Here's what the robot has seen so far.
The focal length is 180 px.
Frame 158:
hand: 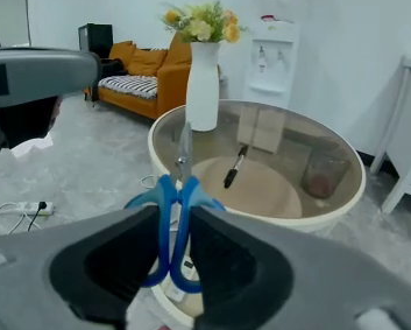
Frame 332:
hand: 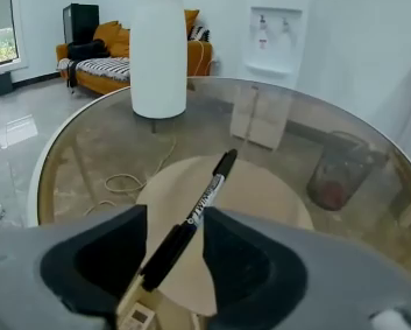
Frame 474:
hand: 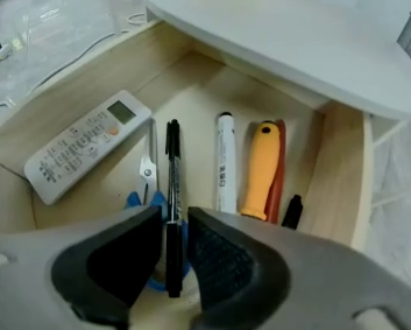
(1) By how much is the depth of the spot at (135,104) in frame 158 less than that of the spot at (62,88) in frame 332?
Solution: 38.3cm
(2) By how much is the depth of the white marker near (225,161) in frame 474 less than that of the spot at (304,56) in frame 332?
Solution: 71.8cm
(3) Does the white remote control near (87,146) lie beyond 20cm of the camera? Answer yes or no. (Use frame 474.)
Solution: No
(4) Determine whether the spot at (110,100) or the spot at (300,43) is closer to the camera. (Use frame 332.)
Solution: The spot at (110,100)
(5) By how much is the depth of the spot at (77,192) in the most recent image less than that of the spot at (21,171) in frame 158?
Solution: 67.2cm
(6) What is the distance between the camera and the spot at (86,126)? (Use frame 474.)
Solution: 14.3cm
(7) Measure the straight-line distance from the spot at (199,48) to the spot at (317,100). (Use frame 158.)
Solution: 118.3cm
